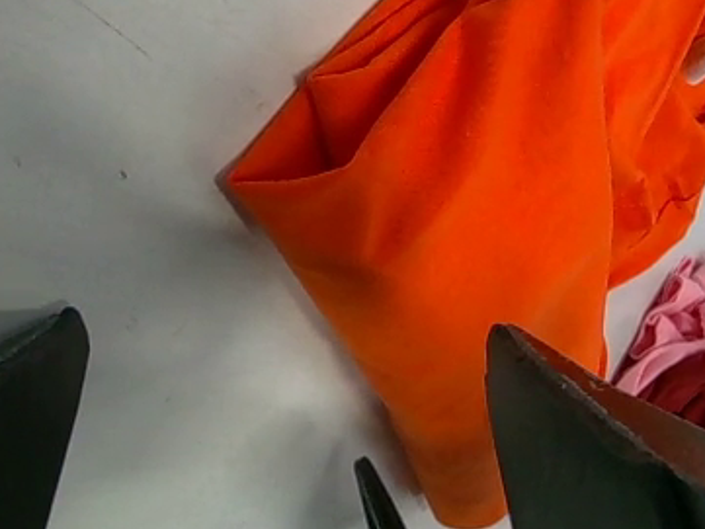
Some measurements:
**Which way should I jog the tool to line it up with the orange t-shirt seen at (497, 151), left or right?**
For the orange t-shirt seen at (497, 151), it's right.

